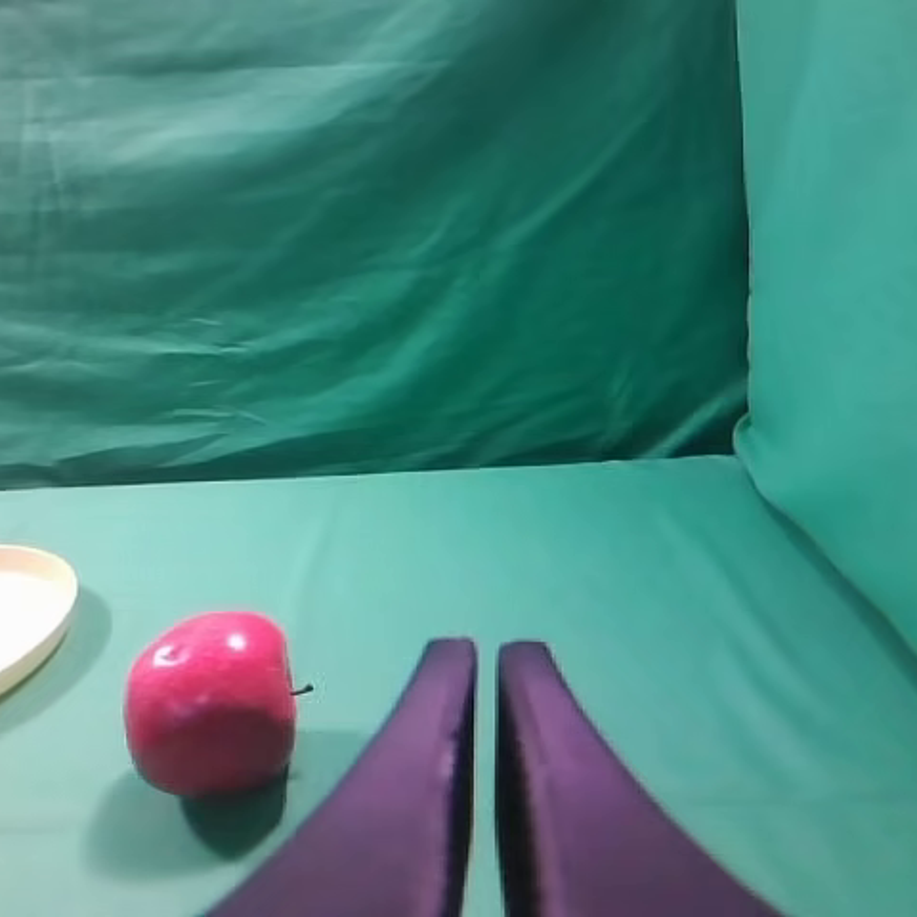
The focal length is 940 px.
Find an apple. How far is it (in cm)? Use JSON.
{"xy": [209, 707], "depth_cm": 39.1}
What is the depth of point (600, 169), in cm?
68.5
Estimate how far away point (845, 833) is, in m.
0.390
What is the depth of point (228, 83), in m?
0.665
